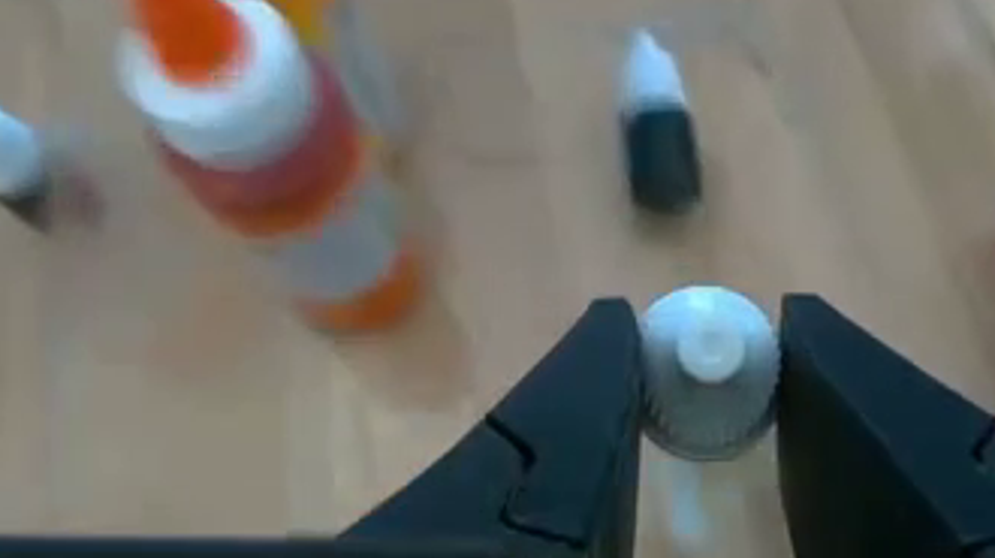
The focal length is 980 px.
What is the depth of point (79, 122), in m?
0.279
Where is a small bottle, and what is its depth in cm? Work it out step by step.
Location: (236, 98)
Edge pixels: (195, 194), (330, 69)
Size in pixels = sqrt((330 - 195)^2 + (194 - 69)^2) = 184 px
Physical size ≈ 3.2 cm
Depth = focal length * physical size / size in pixels = 980 * 3.2 / 184 = 17.0 cm
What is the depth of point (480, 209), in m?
0.261
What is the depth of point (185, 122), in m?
0.158
